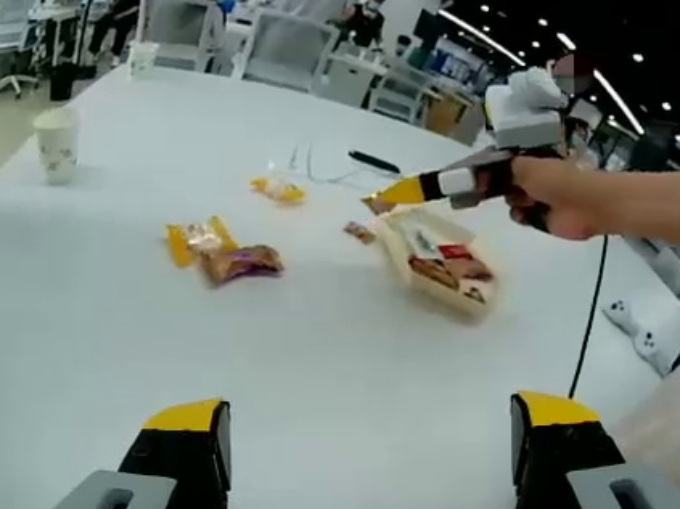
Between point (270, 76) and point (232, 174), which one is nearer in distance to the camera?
point (232, 174)

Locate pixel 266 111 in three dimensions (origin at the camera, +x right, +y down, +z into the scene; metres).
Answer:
(-0.187, -0.351, 0.778)

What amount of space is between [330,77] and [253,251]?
276.6cm

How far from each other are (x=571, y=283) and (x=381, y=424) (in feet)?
2.04

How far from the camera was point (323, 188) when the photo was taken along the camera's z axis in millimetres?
561

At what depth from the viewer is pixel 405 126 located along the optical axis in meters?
1.19

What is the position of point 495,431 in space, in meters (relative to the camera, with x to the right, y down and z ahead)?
(0.156, 0.184, 0.290)

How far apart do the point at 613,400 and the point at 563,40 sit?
5989mm

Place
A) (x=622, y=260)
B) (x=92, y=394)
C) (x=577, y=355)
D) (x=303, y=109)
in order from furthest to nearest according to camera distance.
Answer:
(x=622, y=260) → (x=303, y=109) → (x=577, y=355) → (x=92, y=394)

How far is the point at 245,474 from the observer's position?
19.7cm

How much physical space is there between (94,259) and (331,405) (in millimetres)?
272

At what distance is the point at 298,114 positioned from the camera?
84.1 cm

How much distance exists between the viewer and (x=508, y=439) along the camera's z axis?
0.935 feet

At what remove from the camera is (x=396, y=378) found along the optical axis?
313mm

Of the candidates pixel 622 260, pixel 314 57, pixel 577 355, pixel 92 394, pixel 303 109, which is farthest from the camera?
pixel 314 57

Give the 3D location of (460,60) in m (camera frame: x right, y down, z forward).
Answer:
(2.003, -3.300, 4.840)

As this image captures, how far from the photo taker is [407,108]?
10.179 ft

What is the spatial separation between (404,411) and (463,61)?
6043mm

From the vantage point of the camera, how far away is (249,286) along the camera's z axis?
34.0cm

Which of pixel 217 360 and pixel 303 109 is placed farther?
pixel 303 109

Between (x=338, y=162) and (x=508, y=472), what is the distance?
23.60 inches

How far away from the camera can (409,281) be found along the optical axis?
421 mm
